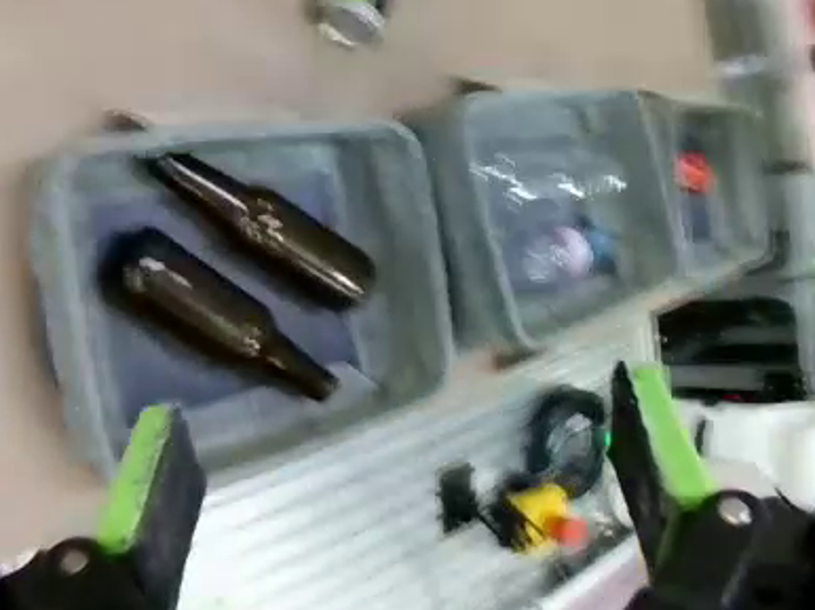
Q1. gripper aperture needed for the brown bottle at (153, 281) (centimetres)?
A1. 5.2

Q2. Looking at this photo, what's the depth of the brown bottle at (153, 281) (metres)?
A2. 0.482

